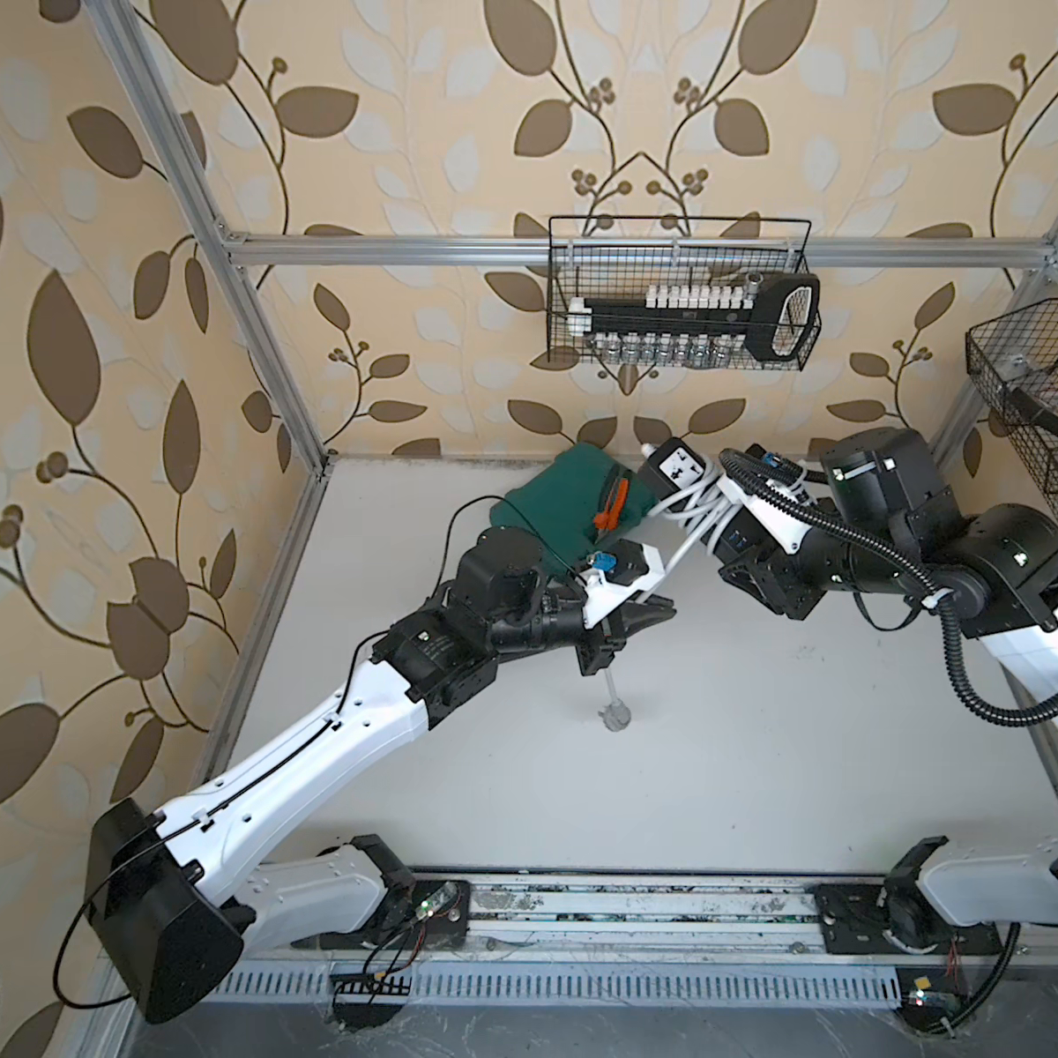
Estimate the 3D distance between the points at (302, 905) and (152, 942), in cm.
16.9
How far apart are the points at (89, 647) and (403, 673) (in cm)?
45.8
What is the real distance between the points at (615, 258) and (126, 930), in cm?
89.4
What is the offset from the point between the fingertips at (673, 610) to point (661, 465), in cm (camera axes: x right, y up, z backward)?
-1.6, 14.3, 3.4
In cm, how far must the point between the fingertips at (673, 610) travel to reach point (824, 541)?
18.4
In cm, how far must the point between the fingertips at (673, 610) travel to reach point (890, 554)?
27.1
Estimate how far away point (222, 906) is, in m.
0.41
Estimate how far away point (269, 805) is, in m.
0.43
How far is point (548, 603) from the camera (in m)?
0.59
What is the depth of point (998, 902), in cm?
56.1
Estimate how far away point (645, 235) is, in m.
0.93
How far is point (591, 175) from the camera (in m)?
0.87
